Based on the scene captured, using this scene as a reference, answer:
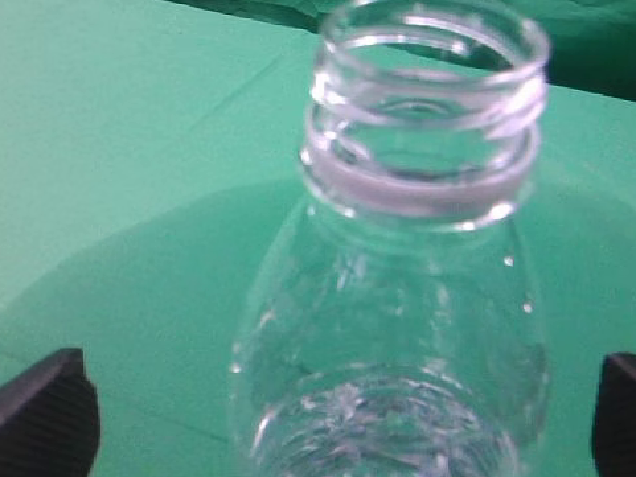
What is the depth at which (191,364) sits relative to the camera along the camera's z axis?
0.879 feet

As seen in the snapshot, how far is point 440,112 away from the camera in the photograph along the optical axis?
1.397ft

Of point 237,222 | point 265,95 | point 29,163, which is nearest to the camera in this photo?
point 237,222

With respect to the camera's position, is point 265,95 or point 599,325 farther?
point 265,95

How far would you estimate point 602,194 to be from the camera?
352mm

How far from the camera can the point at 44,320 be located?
0.938 feet

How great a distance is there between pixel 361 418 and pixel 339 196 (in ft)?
0.48

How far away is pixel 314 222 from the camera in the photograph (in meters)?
0.34

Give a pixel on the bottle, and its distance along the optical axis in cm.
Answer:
(419,238), 32.7 cm

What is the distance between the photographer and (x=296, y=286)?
30.1cm

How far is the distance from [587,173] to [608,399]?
0.930 ft

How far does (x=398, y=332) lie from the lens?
27.9 centimetres

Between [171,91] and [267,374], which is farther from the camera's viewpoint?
[171,91]

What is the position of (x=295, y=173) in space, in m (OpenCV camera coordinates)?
(-0.013, -0.037, 0.369)

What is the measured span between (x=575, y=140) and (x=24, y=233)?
0.32m

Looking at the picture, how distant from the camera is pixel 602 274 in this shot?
1.002ft

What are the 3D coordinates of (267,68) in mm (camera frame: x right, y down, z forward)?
(-37, -125, 472)

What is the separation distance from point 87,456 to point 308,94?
13.93 inches
